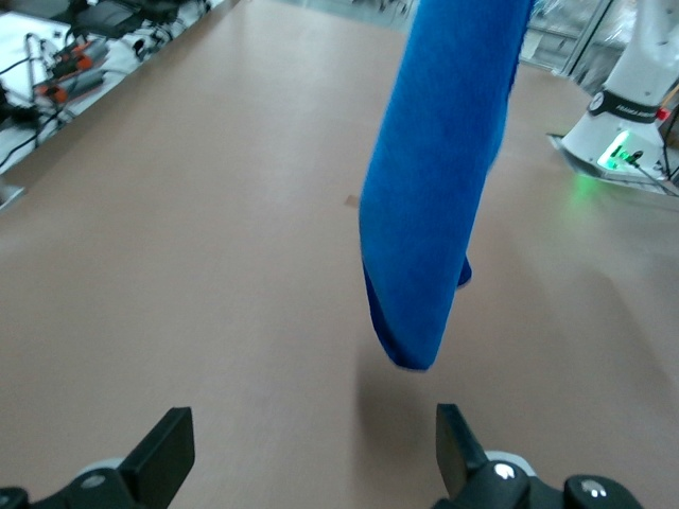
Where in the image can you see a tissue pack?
No tissue pack in view, so I can't say.
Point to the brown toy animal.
I can't spot any brown toy animal.
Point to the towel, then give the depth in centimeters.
x=439, y=180, 22 centimeters
